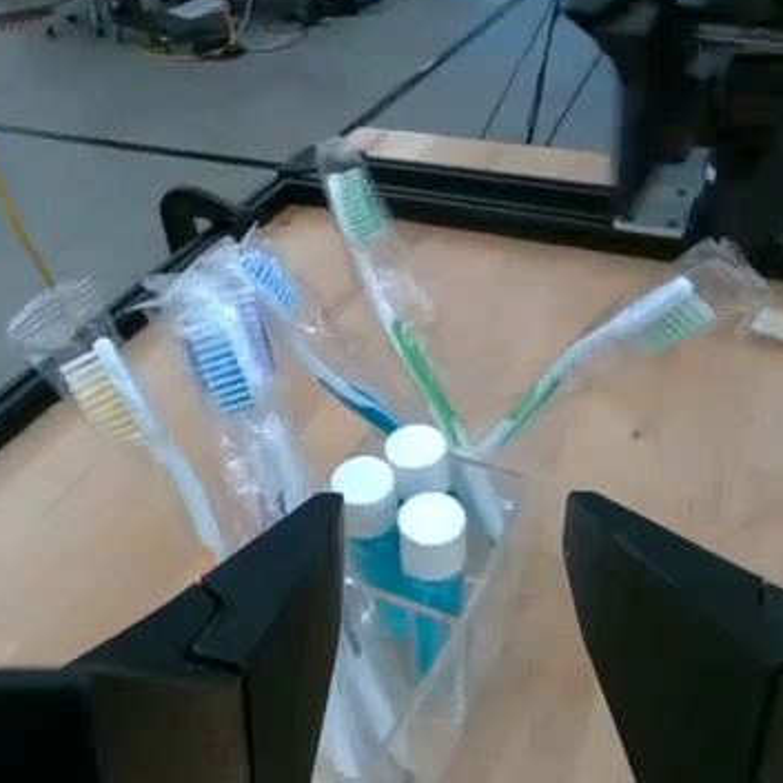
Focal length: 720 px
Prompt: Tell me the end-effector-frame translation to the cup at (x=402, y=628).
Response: left 0.5 centimeters, down 10.3 centimeters, forward 10.4 centimeters

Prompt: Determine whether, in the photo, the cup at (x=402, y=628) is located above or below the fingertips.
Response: below

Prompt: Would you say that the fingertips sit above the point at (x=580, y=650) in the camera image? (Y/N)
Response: Y

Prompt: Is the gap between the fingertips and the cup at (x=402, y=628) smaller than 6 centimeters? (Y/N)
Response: N

